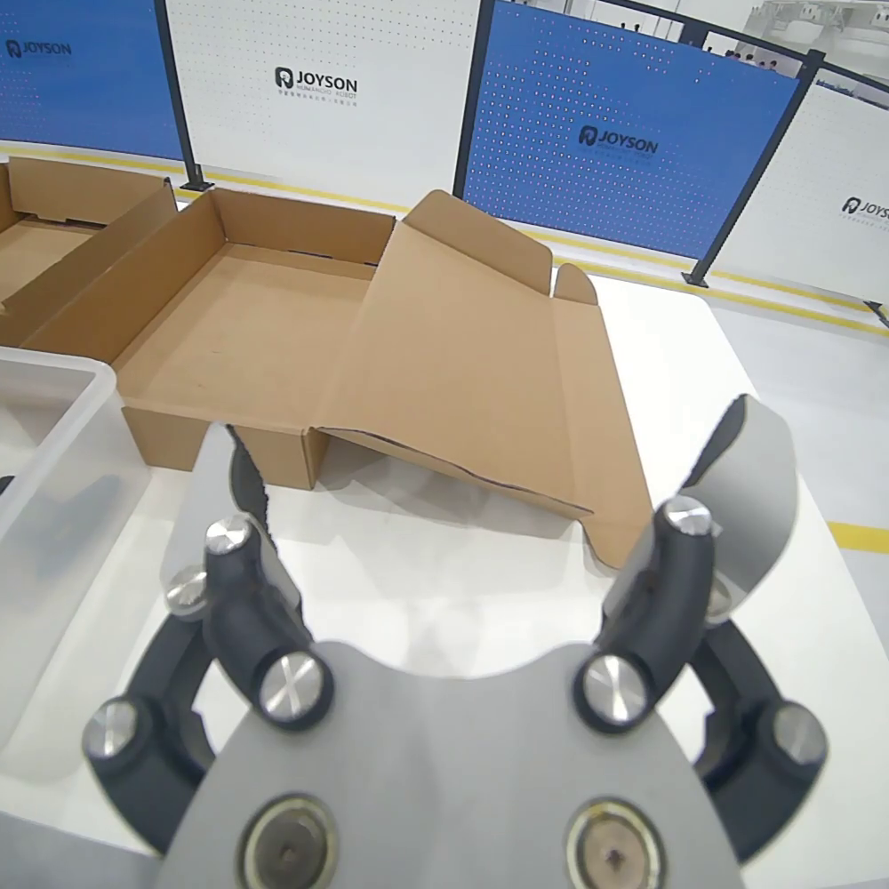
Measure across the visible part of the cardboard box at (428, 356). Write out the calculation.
Actual span ≈ 48.2 cm
Opposite edges: (92, 282), (623, 400)
Span in the image = √((623 − 92)² + (400 − 282)²) = 544 px
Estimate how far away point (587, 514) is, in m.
0.286
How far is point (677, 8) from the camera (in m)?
2.161
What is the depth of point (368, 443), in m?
0.259
